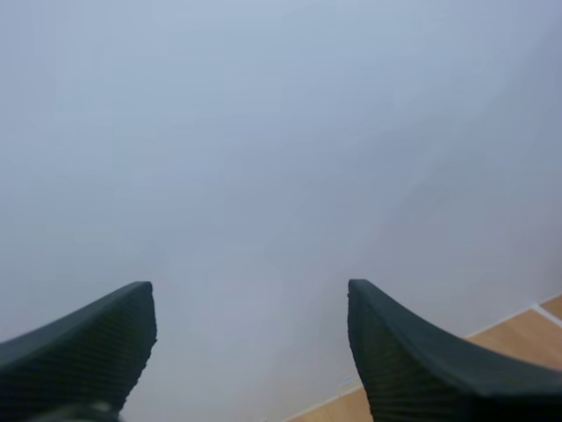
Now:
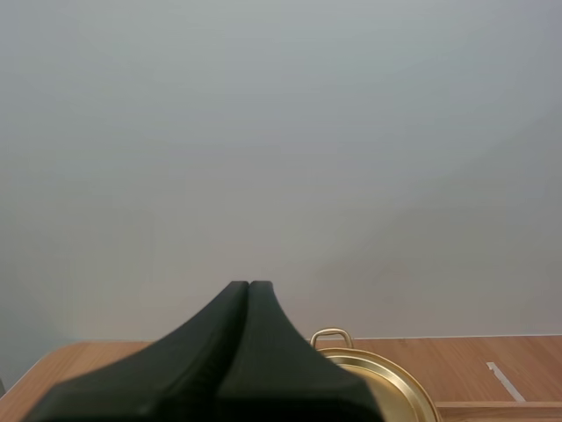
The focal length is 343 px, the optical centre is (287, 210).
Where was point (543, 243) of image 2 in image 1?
[498, 241]
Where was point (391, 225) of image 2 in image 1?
[347, 285]
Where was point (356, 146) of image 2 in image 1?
[284, 223]
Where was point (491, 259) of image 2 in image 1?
[454, 275]
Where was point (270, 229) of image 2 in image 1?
[215, 341]
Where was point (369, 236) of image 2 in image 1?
[327, 303]
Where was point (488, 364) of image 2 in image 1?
hidden
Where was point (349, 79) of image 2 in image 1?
[250, 155]
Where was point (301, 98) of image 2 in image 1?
[198, 194]
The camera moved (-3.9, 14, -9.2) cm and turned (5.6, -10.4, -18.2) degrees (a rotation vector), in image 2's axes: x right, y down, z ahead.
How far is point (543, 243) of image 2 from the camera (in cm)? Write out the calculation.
Match in image 1: (498, 241)
Lens distortion: small
With the camera's turn undone = (498, 241) rotated by (-5.6, 10.4, 18.2) degrees = (571, 368)
Disparity in y = 368 - 243 = 125 px
Pixels from centre = 368 - 210 = 158 px
Depth = (focal length * move down - pixels from centre * move ahead) / disparity = (343 * 14 - 158 * (-9.2)) / 125 = (4802 - (-1453.6)) / 125 = 6255.6 / 125 = 50.0 cm
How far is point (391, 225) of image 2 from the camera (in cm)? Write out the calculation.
Match in image 1: (347, 285)
Lens distortion: small
With the camera's turn undone = (347, 285) rotated by (-5.6, 10.4, 18.2) degrees = (381, 351)
Disparity in y = 351 - 225 = 126 px
Pixels from centre = 351 - 210 = 141 px
Depth = (focal length * move down - pixels from centre * move ahead) / disparity = (343 * 14 - 141 * (-9.2)) / 126 = (4802 - (-1297.2)) / 126 = 6099.2 / 126 = 48.4 cm
